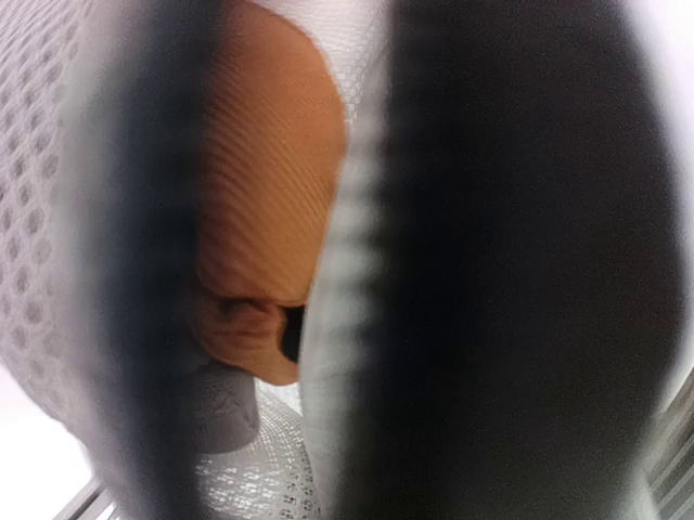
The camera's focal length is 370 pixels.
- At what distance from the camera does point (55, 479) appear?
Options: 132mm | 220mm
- 132mm
